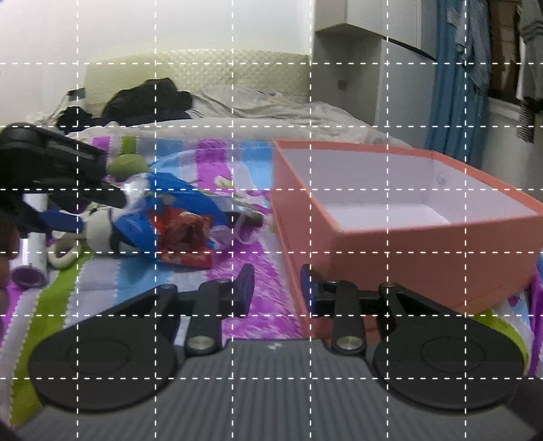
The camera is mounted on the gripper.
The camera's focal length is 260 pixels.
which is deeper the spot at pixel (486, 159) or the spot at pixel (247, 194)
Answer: The spot at pixel (486, 159)
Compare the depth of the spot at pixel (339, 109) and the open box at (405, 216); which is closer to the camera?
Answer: The open box at (405, 216)
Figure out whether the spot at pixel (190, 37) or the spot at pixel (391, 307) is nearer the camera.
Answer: The spot at pixel (391, 307)
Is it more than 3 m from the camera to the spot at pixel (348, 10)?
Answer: No
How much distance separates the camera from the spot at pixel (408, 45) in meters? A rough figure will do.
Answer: 1.5 m
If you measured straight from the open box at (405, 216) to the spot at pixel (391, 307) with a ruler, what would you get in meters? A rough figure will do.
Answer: 0.4 m
